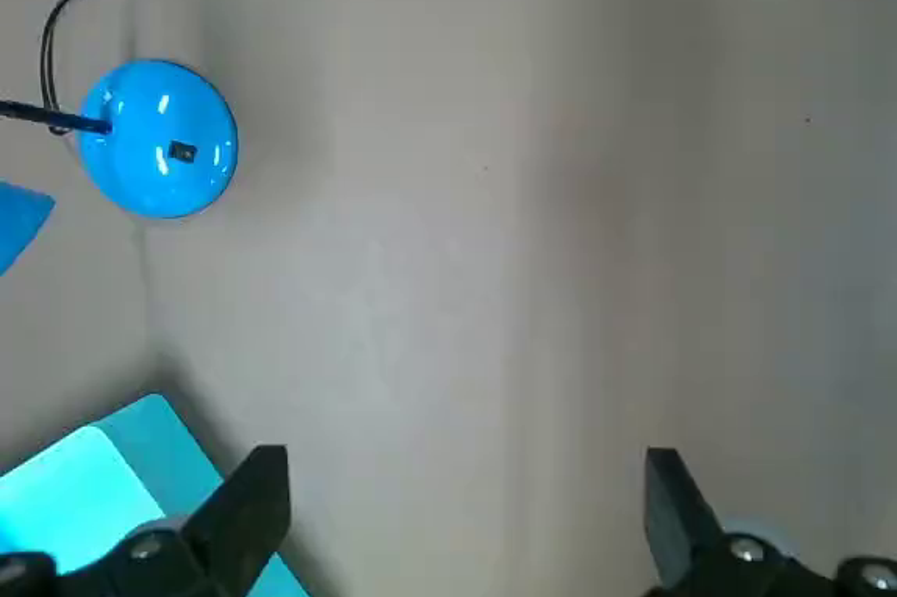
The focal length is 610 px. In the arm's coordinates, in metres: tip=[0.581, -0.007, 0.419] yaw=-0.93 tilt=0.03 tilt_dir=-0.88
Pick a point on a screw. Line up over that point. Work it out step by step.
Screw: pixel (877, 575)
Where the gripper would land: (486, 257)
Error right in the picture: about 0.062 m
Error up in the picture: about 0.013 m (as if seen from straight overhead; perspective puts the point's pixel below the landing spot)
Picture right, in the arm's axes = (cos(yaw), sin(yaw)) = (cos(-0.93), sin(-0.93)) = (0.598, -0.802)
Picture up, in the arm's axes = (-sin(yaw), cos(yaw)) = (0.802, 0.598)
Move = error right * picture right + error up * picture up = 0.062 * (0.598, -0.802) + 0.013 * (0.802, 0.598) = (0.048, -0.042) m
Goal = tip + move = (0.581, -0.007) + (0.048, -0.042) = (0.629, -0.049) m
Length of the move = sqrt(0.048^2 + (-0.042)^2) = 0.064 m
Lined up to begin with (within 0.02 m)? 0.064 >= 0.02, so no
